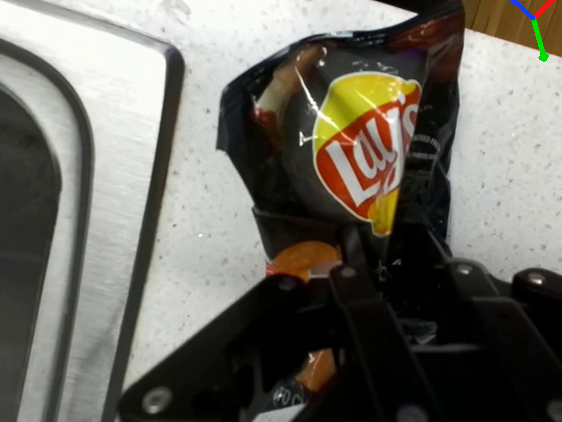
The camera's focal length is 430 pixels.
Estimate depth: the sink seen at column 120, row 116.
~7.8 inches
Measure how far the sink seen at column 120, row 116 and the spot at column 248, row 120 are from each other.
~2.9 inches
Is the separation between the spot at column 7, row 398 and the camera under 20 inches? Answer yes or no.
Yes
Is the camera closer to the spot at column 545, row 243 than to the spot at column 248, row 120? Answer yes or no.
No
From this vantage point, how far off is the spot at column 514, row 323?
~3.7 inches
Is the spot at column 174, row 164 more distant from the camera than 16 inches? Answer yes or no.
No
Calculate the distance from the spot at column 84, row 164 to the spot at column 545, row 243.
~8.7 inches
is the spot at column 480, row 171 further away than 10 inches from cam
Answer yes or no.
No
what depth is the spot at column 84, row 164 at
~8.1 inches
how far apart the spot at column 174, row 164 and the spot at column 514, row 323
~6.2 inches
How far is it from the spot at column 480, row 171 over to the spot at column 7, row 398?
~16.4 inches
